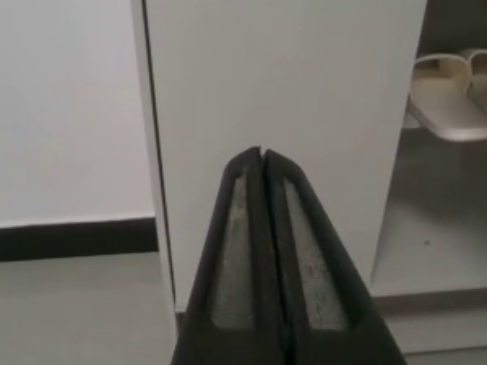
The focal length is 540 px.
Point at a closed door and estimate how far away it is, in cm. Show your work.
Position in the image: (288, 54)
Edge pixels: (156, 98), (403, 98)
Apparent size = 403 - 156 = 247 px
Real size ≈ 20.5 cm
Depth = focal length · real size / apparent size = 540 · 20.5 / 247 = 44.8 cm
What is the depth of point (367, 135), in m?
0.467
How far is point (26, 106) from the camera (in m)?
0.690
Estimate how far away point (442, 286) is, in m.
0.613
